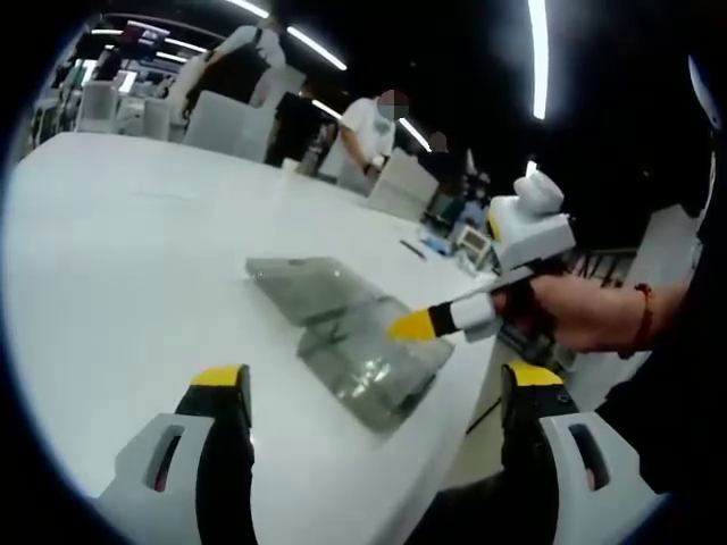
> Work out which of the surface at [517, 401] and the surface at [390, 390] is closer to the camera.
the surface at [517, 401]
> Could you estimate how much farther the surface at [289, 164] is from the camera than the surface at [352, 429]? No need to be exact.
approximately 78 cm
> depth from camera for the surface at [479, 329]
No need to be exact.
approximately 17 cm
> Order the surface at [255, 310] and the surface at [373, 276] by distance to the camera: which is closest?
the surface at [255, 310]
